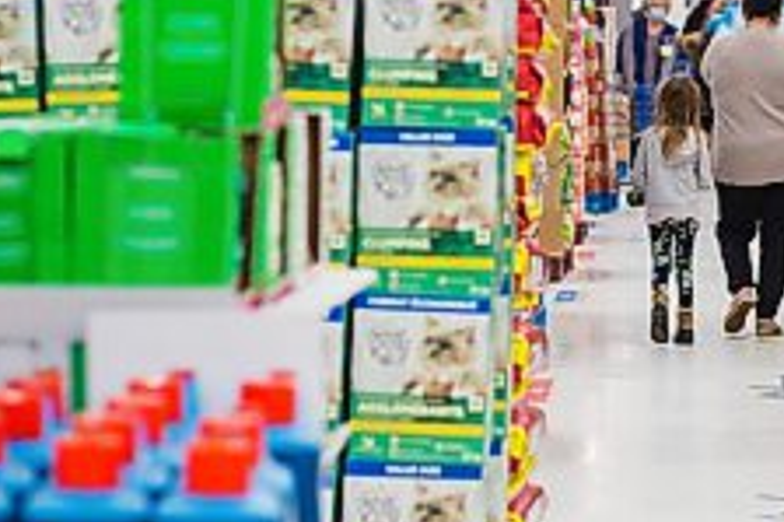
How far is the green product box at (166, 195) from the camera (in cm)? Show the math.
Edge pixels: (73, 202), (242, 202)
Actual span ~ 21.6 cm
Span in pixels = 242 - 73 = 169 px
Focal length ~ 2620 px
Distance = focal length * actual span / span in pixels = 2620 * 21.6 / 169 = 334.9 cm
